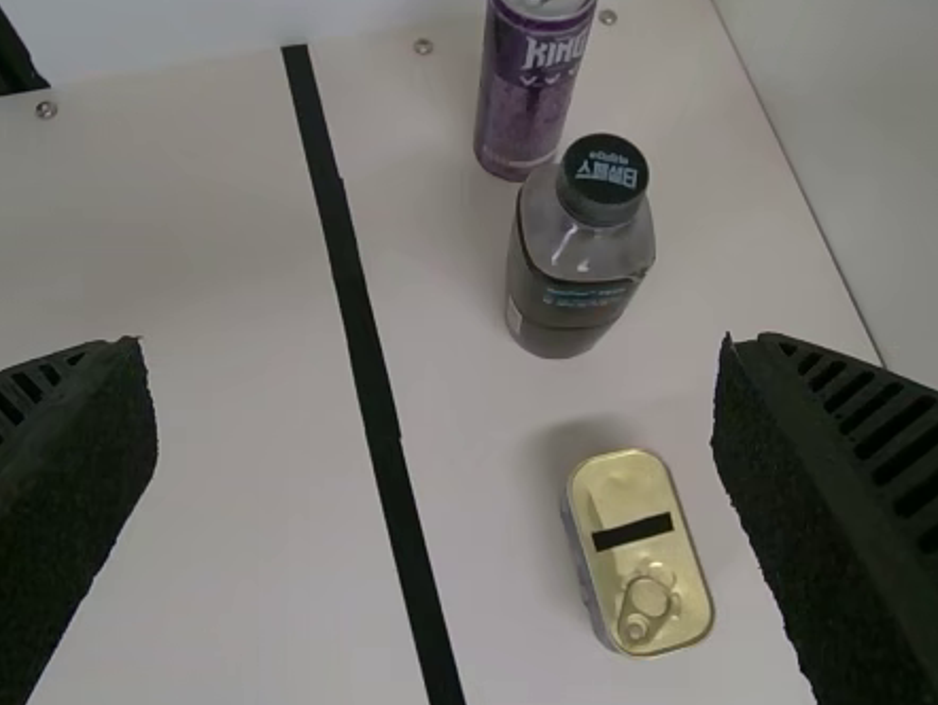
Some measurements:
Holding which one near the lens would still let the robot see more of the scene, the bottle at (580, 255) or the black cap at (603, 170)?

The black cap

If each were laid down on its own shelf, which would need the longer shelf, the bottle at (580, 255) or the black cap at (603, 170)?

The bottle

